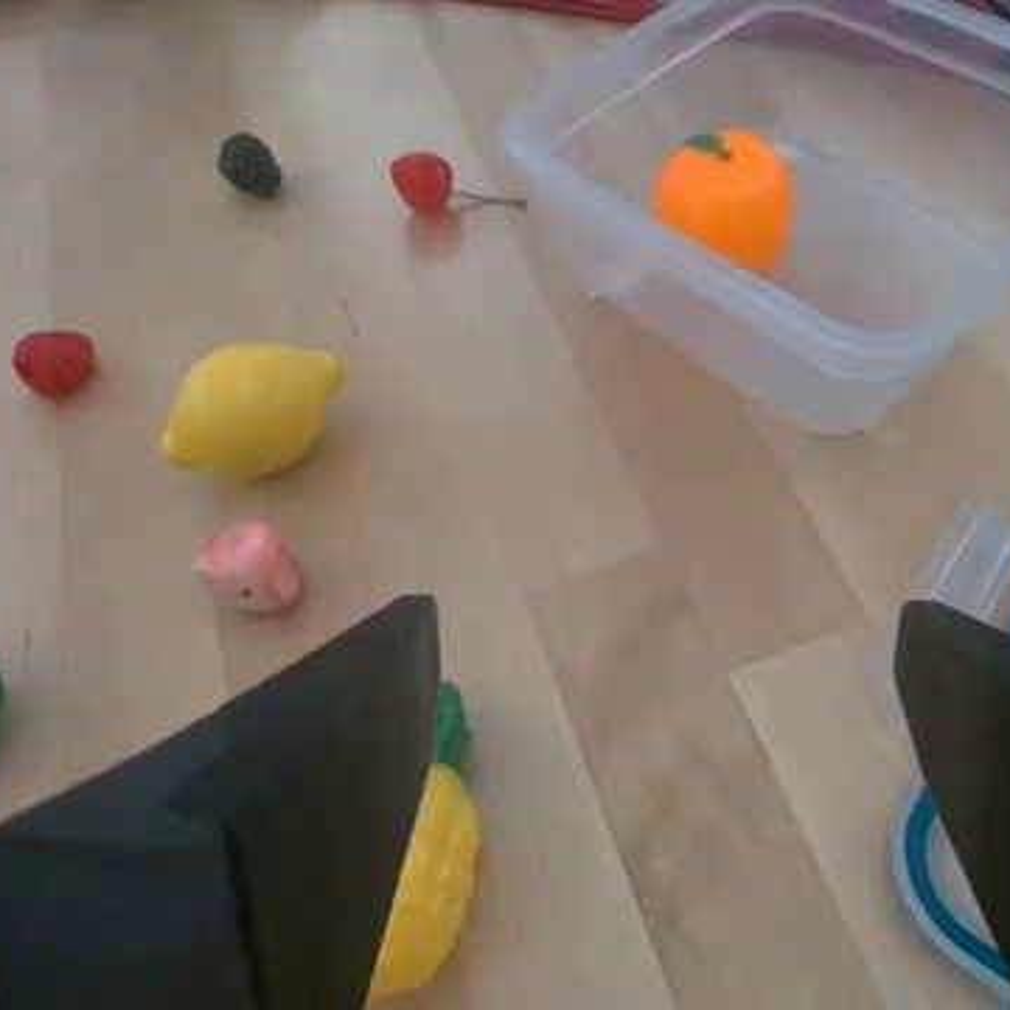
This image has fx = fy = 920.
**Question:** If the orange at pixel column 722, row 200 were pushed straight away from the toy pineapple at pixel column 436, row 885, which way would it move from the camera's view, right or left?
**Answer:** Right.

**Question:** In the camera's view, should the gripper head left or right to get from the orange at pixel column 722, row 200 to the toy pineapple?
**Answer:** Left.

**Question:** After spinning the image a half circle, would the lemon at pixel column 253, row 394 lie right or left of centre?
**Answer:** Right.

